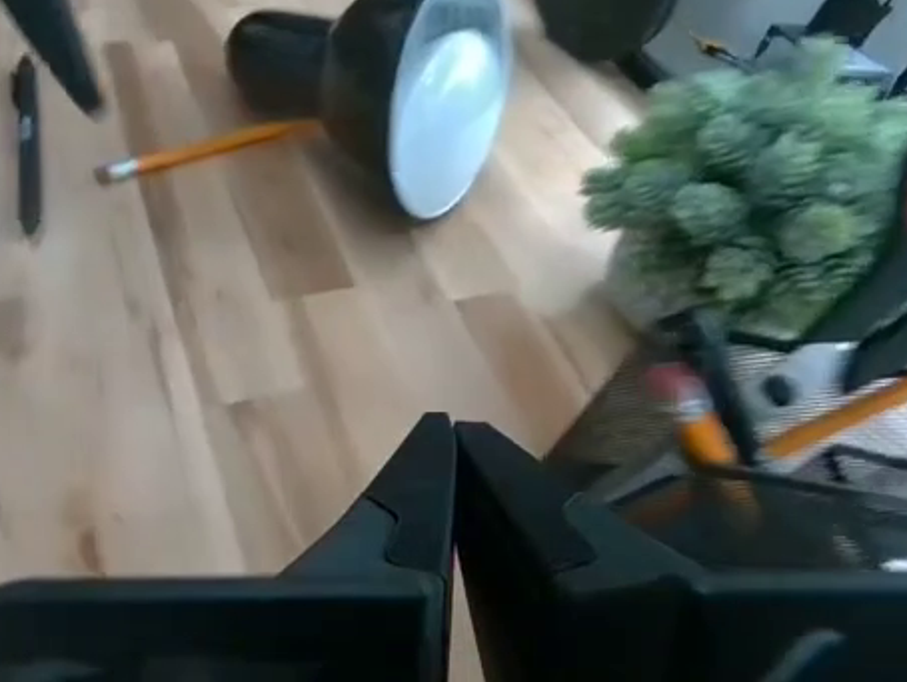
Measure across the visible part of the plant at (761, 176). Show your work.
True size ≈ 11.0 cm
Edges: (669, 295), (836, 80)
Size in the image = √((836 − 669)² + (295 − 80)²) = 272 px
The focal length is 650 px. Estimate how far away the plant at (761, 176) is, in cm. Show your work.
Distance from the camera = focal length × true size / size in the image = 650 × 11.0 / 272 = 26.3 cm
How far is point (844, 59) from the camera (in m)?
0.267
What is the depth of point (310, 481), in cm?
25.0
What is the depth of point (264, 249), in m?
0.323
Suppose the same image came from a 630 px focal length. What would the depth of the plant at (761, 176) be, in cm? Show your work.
Distance from the camera = focal length × true size / size in the image = 630 × 11.0 / 272 = 25.5 cm
